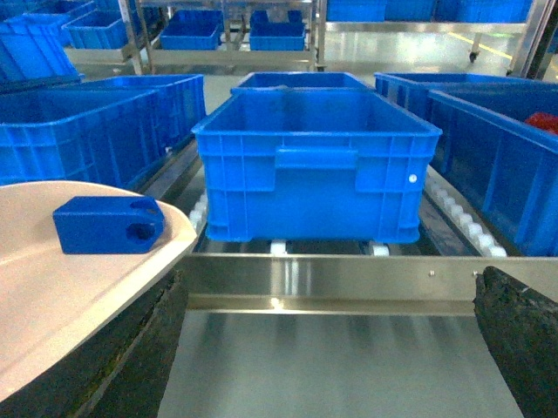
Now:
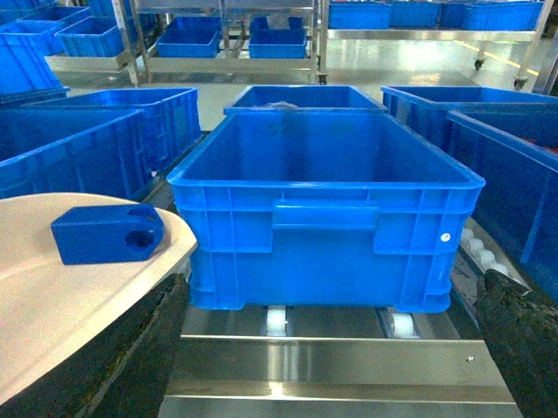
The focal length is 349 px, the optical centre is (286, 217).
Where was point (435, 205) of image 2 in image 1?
[403, 150]
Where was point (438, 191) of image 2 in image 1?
[404, 138]
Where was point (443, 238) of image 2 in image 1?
[410, 179]
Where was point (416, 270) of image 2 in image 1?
[390, 206]
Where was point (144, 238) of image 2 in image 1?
moved
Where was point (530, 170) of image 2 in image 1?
[490, 133]
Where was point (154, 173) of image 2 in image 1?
[167, 149]
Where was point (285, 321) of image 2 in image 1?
[285, 251]
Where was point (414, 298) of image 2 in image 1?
[389, 231]
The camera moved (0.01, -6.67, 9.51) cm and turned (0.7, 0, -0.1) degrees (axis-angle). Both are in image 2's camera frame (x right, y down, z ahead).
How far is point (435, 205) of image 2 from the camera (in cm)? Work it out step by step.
In image 1: (403, 150)
Lens distortion: small
Corrected for the turn = (403, 150) rotated by (-0.7, 0, 0.1) degrees = (403, 155)
Parallax in y = 155 - 205 = -50 px
Pixels from centre = 155 - 217 = -62 px
Depth = (focal length * move down - pixels from centre * move ahead) / parallax = (349 * (-6.67) - (-62) * 9.51) / (-50) = (-2327.83 - (-589.62)) / (-50) = -1738.21 / (-50) = 34.8 cm
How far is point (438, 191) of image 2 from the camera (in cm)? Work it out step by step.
In image 1: (404, 138)
Lens distortion: small
Corrected for the turn = (404, 138) rotated by (-0.7, 0, 0.1) degrees = (404, 143)
Parallax in y = 143 - 191 = -48 px
Pixels from centre = 143 - 217 = -74 px
Depth = (focal length * move down - pixels from centre * move ahead) / parallax = (349 * (-6.67) - (-74) * 9.51) / (-48) = (-2327.83 - (-703.74)) / (-48) = -1624.09 / (-48) = 33.8 cm
